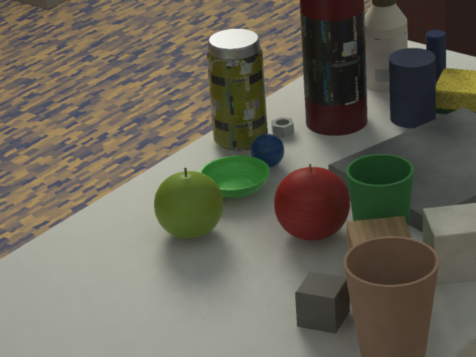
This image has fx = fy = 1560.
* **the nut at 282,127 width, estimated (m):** 0.03
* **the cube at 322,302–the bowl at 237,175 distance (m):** 0.33
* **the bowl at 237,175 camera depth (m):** 1.81
